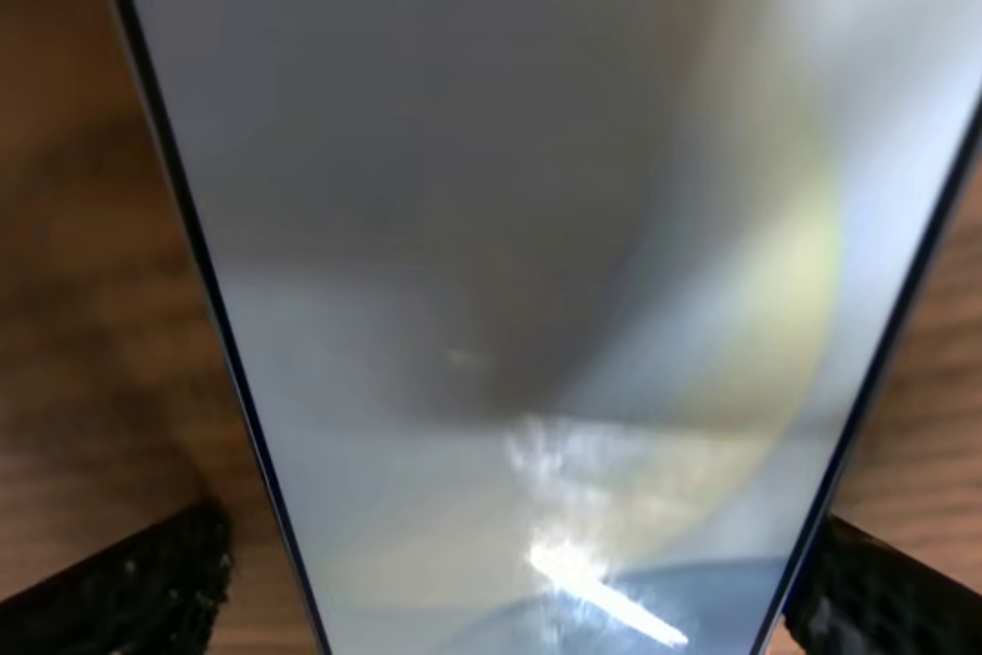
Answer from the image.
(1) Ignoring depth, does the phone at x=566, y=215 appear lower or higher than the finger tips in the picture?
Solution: Higher.
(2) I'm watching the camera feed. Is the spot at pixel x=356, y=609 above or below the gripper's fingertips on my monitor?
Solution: Below.
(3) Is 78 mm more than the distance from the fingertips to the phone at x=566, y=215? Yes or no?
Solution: Yes.
